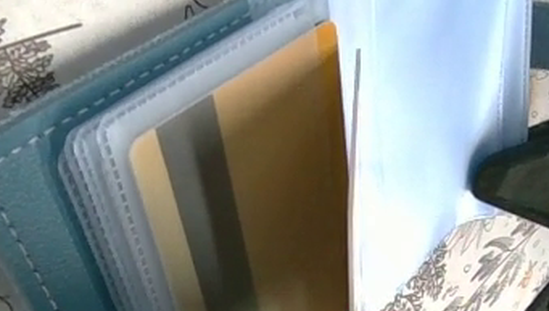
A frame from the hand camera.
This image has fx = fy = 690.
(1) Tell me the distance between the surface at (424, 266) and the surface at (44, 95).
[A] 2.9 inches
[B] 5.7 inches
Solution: B
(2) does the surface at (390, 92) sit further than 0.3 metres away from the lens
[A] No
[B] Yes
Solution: A
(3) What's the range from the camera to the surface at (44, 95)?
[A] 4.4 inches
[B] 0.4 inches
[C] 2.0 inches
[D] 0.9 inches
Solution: A
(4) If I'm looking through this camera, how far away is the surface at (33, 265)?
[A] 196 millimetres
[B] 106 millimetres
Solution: B
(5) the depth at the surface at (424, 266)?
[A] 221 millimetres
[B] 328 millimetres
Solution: A
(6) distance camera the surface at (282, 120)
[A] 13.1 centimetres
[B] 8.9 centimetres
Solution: A
